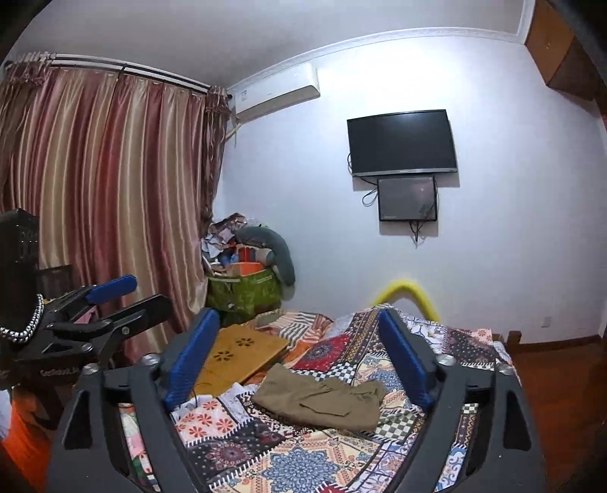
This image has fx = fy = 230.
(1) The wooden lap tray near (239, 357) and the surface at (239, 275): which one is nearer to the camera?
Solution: the wooden lap tray near (239, 357)
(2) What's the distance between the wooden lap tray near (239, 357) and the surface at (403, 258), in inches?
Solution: 47.8 inches
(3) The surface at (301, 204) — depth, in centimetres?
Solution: 184.0 centimetres
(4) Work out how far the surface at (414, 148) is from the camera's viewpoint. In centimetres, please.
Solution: 126.3 centimetres
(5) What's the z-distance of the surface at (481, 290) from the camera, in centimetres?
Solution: 120.9 centimetres
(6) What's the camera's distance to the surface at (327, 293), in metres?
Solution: 1.822 metres
